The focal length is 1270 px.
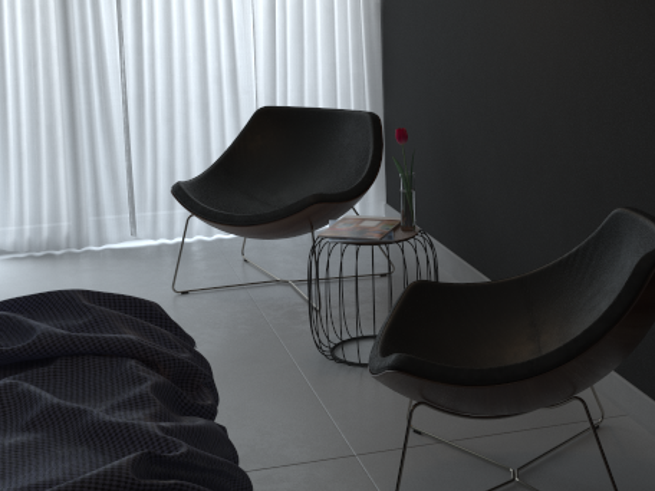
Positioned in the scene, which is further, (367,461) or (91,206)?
(91,206)

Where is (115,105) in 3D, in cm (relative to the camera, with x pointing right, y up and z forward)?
(-97, 65, 590)

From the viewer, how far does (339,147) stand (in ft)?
17.8

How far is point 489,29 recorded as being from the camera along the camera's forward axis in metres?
4.68

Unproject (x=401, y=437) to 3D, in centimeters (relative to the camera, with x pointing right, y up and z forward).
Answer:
(22, -56, 375)

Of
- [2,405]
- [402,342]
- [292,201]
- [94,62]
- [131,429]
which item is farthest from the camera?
[94,62]

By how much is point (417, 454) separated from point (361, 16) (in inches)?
117

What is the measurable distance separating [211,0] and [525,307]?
9.33 ft

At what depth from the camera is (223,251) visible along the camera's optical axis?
19.3 feet

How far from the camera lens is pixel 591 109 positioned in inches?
153

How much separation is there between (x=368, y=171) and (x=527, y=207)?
0.87 meters

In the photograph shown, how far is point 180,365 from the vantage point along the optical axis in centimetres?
278

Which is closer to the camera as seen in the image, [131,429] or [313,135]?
[131,429]

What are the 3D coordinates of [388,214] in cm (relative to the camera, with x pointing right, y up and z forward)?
(30, 15, 624)

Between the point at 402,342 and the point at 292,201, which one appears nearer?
the point at 402,342

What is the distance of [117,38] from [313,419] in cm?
257

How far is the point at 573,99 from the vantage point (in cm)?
400

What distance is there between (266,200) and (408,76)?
910 millimetres

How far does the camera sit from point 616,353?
3025mm

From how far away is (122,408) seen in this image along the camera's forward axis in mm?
2565

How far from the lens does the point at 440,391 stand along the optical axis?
119 inches

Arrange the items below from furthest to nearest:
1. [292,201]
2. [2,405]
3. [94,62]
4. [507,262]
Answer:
[94,62] > [292,201] > [507,262] > [2,405]

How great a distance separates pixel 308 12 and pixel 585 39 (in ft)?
7.74
